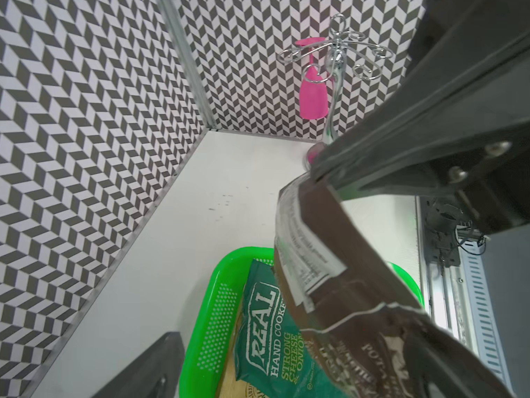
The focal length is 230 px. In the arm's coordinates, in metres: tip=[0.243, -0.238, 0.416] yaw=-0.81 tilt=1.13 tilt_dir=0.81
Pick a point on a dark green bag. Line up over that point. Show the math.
Dark green bag: at (275, 364)
Going straight down, the gripper lands at: (301, 378)
Error right in the image: about -0.036 m
Error up in the image: about 0.015 m
Image right, in the arm's axes = (cos(yaw), sin(yaw)) = (cos(-0.81), sin(-0.81)) = (0.689, -0.724)
Image up, in the arm's axes = (-sin(yaw), cos(yaw)) = (0.724, 0.689)
Move = error right * image right + error up * image up = -0.036 * (0.689, -0.724) + 0.015 * (0.724, 0.689) = (-0.014, 0.036) m
New position = tip + move = (0.243, -0.238) + (-0.014, 0.036) = (0.229, -0.202) m
Distance to move = sqrt((-0.014)^2 + 0.036^2) = 0.039 m
Already lined up (within 0.02 m)? 0.039 >= 0.02, so no
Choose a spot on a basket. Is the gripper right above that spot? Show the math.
Basket: at (214, 324)
Going straight down, the gripper lands at: (301, 378)
Error right in the image: about -0.147 m
Error up in the image: about 0.072 m
Image right, in the arm's axes = (cos(yaw), sin(yaw)) = (cos(-0.81), sin(-0.81)) = (0.689, -0.724)
Image up, in the arm's axes = (-sin(yaw), cos(yaw)) = (0.724, 0.689)
Move = error right * image right + error up * image up = -0.147 * (0.689, -0.724) + 0.072 * (0.724, 0.689) = (-0.049, 0.156) m
New position = tip + move = (0.243, -0.238) + (-0.049, 0.156) = (0.194, -0.082) m
Distance to move = sqrt((-0.049)^2 + 0.156^2) = 0.164 m
Lined up (within 0.02 m)? 0.164 >= 0.02, so no
